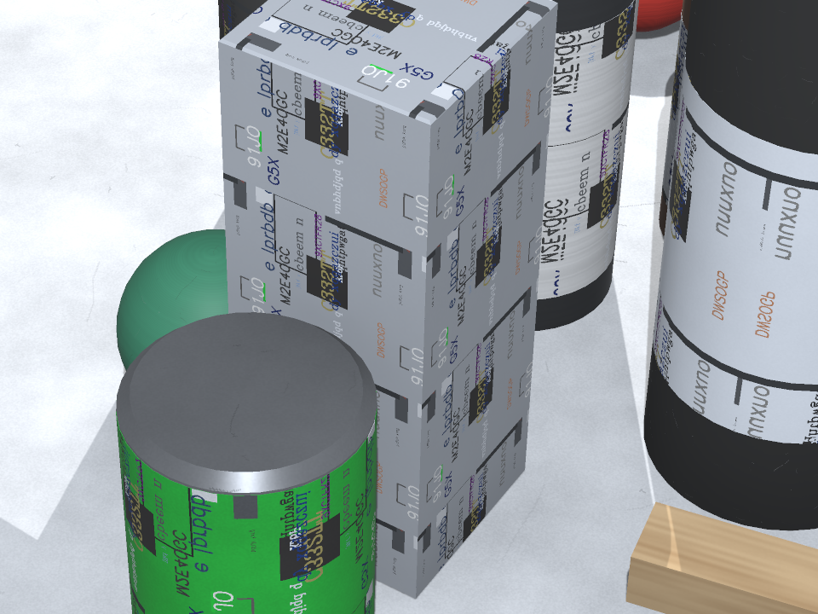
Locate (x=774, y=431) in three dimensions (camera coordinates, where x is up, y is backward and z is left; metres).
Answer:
(-0.039, -0.787, -0.116)

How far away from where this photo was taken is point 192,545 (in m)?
0.694

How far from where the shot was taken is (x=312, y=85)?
68.1 cm

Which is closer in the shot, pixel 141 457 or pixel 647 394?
pixel 141 457

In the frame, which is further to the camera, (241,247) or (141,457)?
(241,247)

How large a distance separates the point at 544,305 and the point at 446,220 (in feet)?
0.614

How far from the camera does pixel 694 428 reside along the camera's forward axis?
80.5 cm

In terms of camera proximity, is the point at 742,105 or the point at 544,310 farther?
the point at 544,310

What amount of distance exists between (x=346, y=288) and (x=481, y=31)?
0.086m

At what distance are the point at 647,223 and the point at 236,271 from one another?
237 mm

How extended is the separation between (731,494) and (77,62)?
13.66 inches

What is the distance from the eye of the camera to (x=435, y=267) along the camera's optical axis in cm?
70.4

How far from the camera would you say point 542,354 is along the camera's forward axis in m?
0.878

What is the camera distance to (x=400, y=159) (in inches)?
26.72

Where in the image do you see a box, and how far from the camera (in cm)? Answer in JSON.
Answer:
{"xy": [400, 229], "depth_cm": 69.5}

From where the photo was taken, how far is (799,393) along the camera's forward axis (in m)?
0.775

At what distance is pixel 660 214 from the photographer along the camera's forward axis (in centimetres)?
93.0

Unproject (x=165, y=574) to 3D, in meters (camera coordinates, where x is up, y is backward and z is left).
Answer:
(-0.076, -0.709, 0.070)
